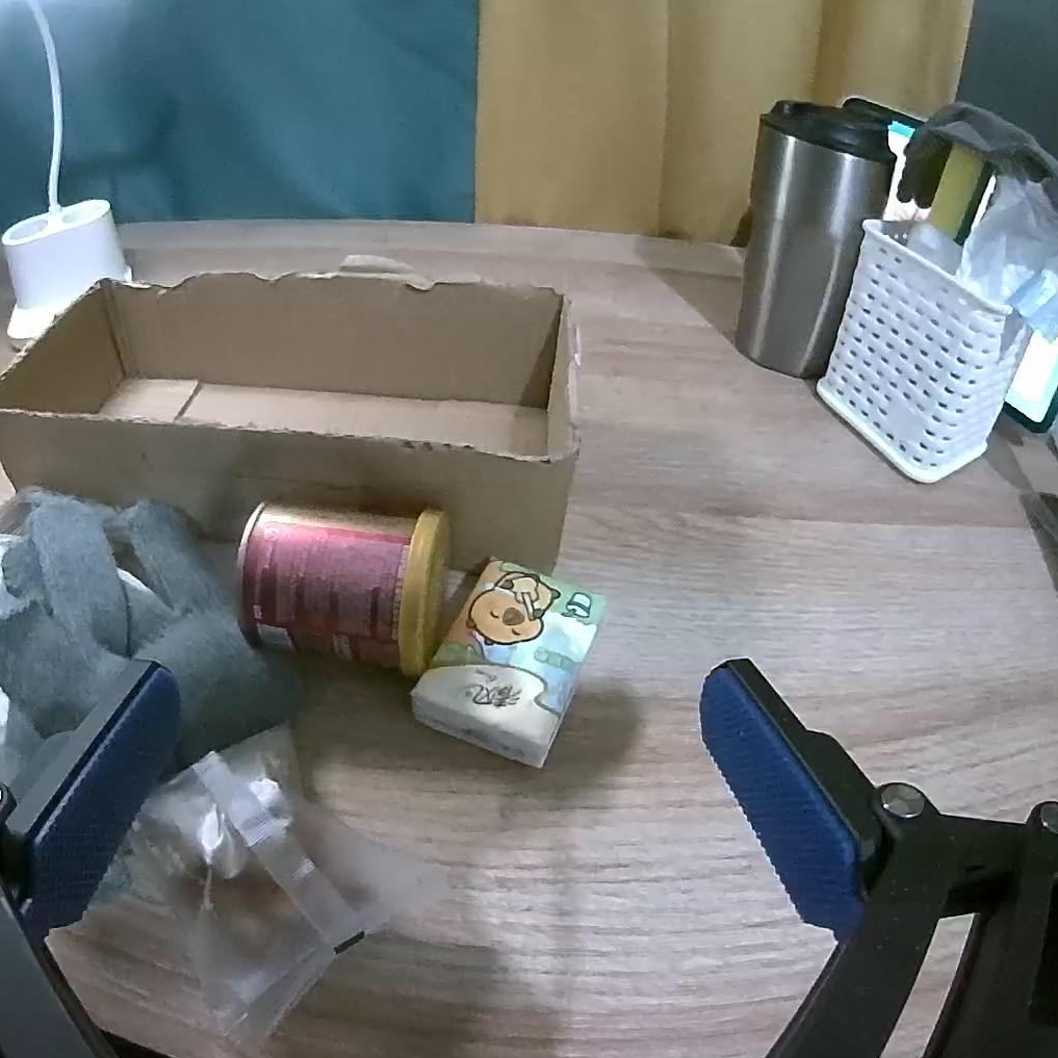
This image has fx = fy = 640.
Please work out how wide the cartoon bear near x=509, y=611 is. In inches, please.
1.0 inches
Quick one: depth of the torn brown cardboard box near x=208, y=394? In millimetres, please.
341 millimetres
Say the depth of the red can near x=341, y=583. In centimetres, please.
19.4 centimetres
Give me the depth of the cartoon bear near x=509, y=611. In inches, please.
8.4 inches
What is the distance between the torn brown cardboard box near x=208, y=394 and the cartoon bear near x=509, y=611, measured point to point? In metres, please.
0.220 metres
